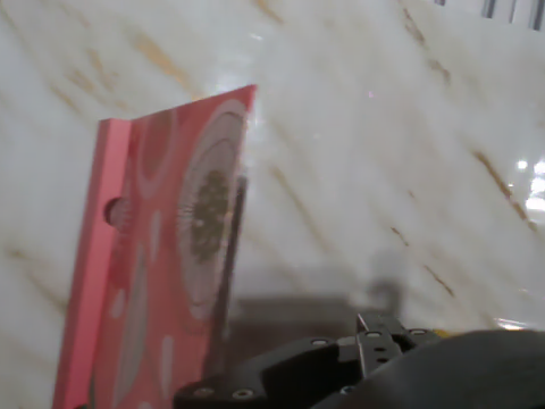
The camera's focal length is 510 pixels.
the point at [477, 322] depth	0.443 meters
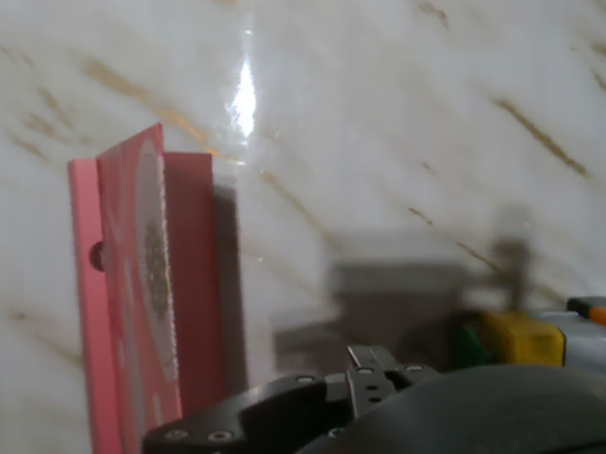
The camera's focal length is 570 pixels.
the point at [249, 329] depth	0.432 meters
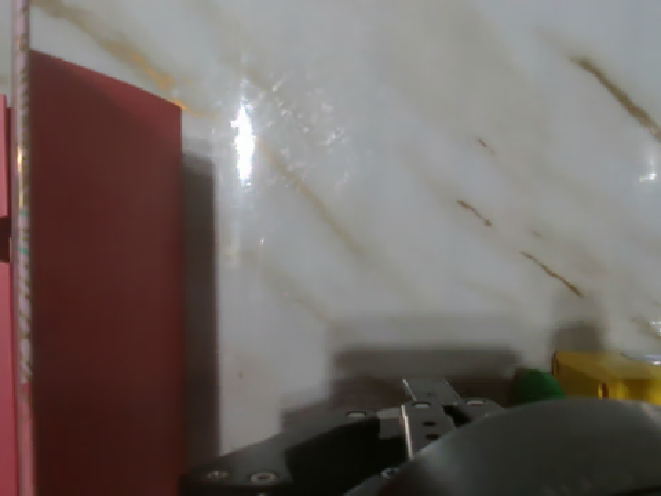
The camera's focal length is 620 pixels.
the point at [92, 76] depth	0.253 meters
